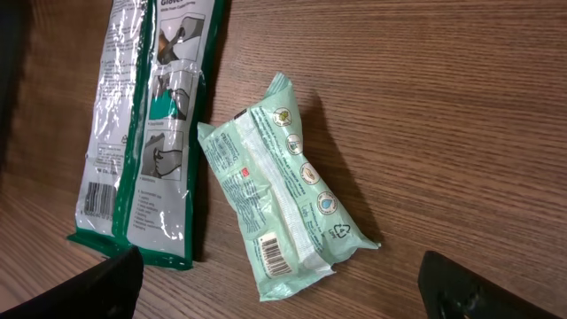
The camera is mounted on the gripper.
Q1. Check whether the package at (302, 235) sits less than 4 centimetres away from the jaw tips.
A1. no

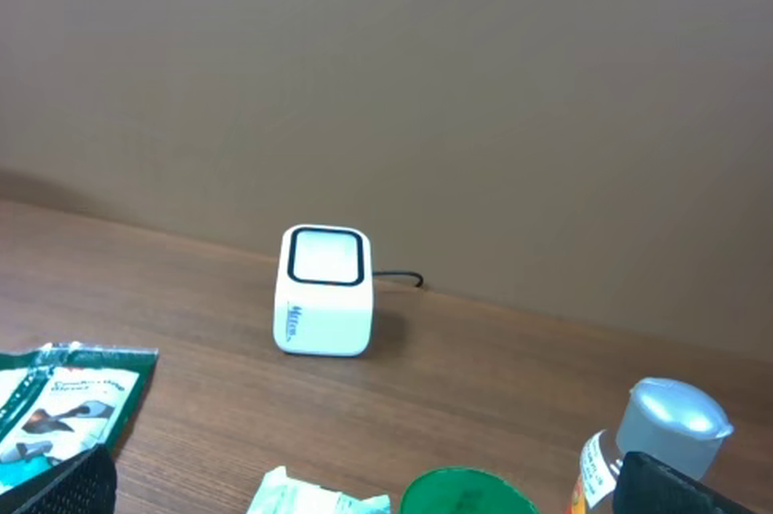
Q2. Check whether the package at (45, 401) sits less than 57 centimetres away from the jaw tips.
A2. yes

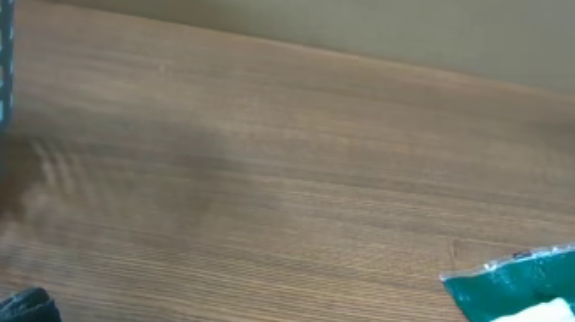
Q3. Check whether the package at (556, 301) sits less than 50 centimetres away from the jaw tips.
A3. yes

